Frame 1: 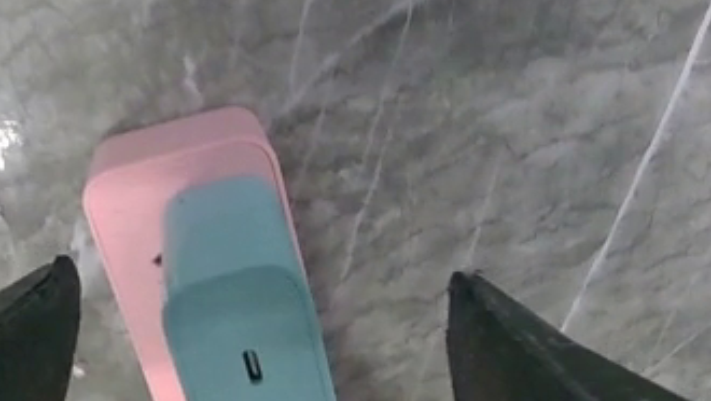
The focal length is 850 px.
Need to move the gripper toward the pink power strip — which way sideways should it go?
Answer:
Left.
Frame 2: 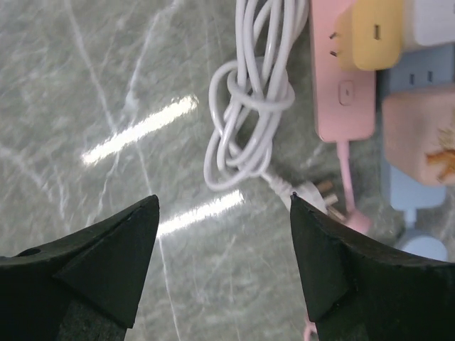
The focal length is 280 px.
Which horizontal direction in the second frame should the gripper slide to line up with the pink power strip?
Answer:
Right.
